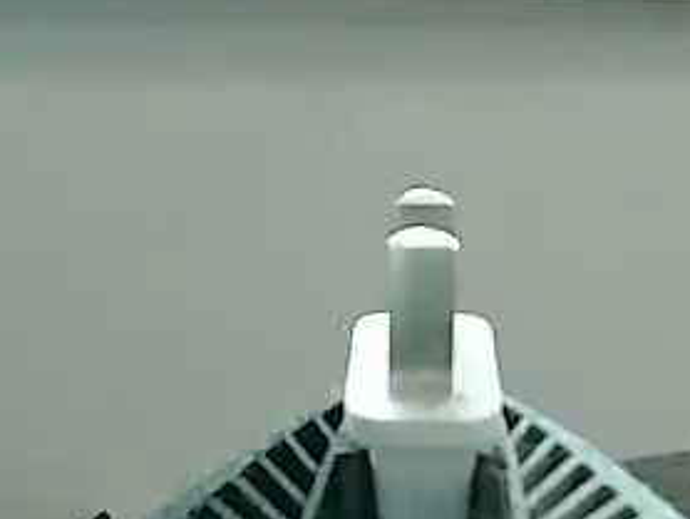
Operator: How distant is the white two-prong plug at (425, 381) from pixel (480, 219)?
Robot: around 402 mm
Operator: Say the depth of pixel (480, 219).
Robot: around 519 mm
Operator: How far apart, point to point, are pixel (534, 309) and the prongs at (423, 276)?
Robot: around 432 mm
